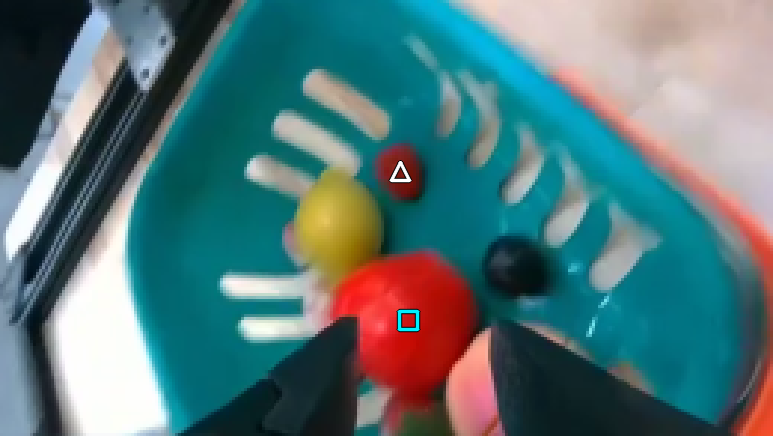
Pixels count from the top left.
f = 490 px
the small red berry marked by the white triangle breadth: 24 mm.
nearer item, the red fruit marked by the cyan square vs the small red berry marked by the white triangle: The red fruit.
